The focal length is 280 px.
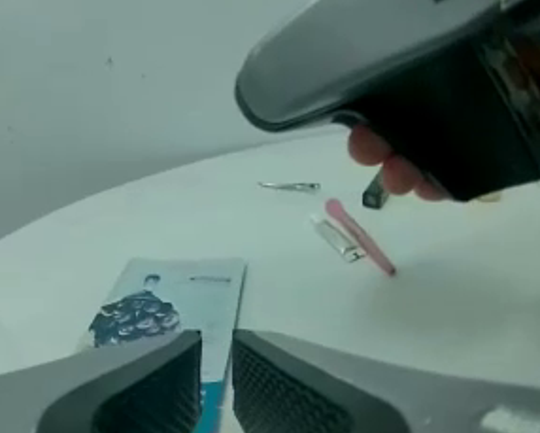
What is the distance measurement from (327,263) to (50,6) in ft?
1.99

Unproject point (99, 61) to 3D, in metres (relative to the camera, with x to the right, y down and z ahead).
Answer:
(-0.302, -0.278, 0.411)

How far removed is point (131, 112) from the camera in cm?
46.8

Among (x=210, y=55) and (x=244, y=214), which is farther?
(x=210, y=55)

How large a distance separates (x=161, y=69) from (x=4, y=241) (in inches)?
15.40

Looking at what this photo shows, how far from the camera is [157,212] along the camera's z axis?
0.35 m

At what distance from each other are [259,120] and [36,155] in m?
0.60

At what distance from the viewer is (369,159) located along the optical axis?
10.5 cm

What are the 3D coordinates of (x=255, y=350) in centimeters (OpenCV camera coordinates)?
(-0.4, 4.6, 9.4)

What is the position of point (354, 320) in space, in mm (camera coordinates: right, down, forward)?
(57, 70, 188)

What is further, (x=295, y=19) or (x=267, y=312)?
(x=267, y=312)

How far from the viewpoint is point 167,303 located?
0.713 ft

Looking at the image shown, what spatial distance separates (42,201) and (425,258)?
0.67m

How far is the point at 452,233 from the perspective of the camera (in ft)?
0.82

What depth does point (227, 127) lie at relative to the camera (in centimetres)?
52.4

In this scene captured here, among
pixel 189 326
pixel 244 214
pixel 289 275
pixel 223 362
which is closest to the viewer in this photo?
pixel 223 362

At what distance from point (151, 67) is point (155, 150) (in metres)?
0.16

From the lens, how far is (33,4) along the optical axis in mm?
325

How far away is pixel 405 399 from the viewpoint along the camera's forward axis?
6.1cm

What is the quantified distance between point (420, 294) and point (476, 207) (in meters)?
0.15

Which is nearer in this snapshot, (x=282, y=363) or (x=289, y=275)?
(x=282, y=363)

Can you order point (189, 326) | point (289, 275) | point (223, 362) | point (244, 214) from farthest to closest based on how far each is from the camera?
1. point (244, 214)
2. point (289, 275)
3. point (189, 326)
4. point (223, 362)

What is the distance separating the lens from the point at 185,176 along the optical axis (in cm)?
45.2
